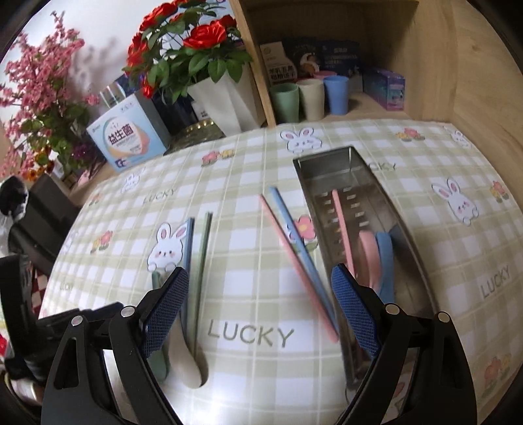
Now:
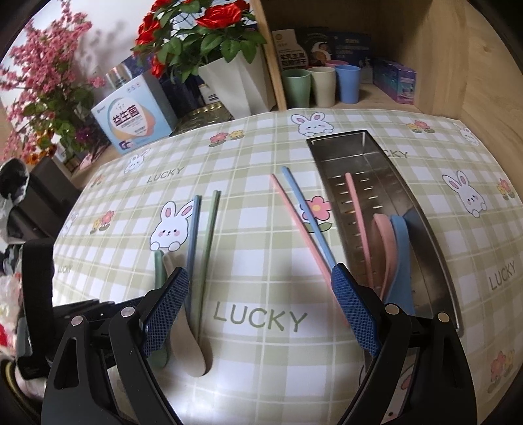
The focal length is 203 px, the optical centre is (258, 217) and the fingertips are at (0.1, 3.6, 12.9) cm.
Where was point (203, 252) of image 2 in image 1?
[197, 273]
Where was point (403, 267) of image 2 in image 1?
[386, 285]
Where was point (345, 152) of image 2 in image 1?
[332, 169]
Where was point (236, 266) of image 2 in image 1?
[228, 287]
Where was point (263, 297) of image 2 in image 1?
[253, 316]
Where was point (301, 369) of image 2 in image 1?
[290, 381]
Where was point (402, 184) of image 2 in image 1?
[386, 200]
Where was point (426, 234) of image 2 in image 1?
[409, 250]
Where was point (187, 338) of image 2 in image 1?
[184, 352]
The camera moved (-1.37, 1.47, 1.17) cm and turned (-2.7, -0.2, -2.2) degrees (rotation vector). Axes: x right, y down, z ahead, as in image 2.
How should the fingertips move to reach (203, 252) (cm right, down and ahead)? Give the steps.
In image 1: (197, 273)
Lens distortion: small
Corrected for the turn = (197, 273) rotated by (2.7, 0.2, 2.2) degrees = (197, 260)
Disparity in y = 260 - 252 = 8 px, too small to triangulate
Depth ~ 24.1 cm
Right of the camera ~ -6.7 cm
Down from the camera ~ 4.3 cm
Offset = (right, down, depth) - fingertips = (-6.7, 4.3, 24.1) - (0.1, 3.6, 12.9) = (-6.8, 0.7, 11.2) cm
If I closed now, would that point be between the fingertips? no
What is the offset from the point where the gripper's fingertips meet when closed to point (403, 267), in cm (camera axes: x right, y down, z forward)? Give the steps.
In image 1: (386, 285)
Lens distortion: too large to triangulate
Depth ~ 14.7 cm
Right of the camera ~ 13.4 cm
Down from the camera ~ 4.7 cm
Offset = (right, down, depth) - fingertips = (13.4, 4.7, 14.7) - (0.1, 3.6, 12.9) = (13.3, 1.1, 1.8) cm
If I closed now, would that point be between the fingertips? no
